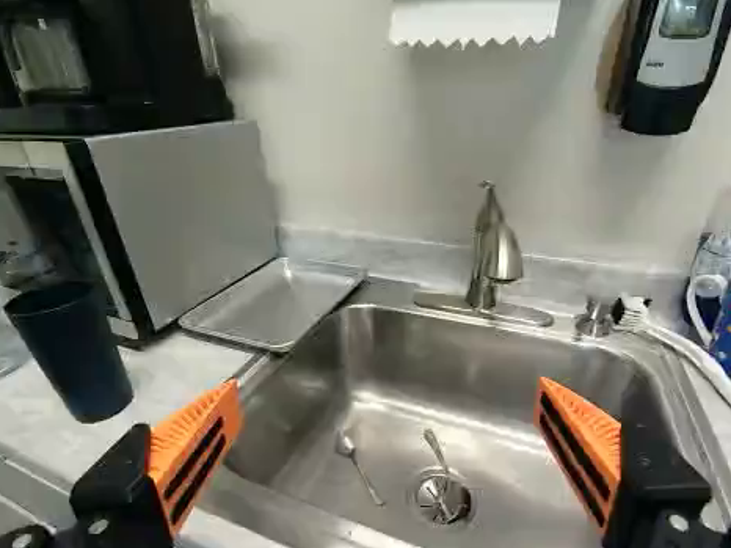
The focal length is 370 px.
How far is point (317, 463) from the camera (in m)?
0.657
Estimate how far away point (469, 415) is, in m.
0.720
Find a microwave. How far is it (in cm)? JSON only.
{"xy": [159, 217], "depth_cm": 57.2}
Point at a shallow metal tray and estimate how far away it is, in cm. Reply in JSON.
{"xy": [278, 303], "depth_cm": 73.3}
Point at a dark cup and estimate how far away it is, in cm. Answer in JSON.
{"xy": [58, 319], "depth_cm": 40.4}
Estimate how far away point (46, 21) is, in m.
0.524
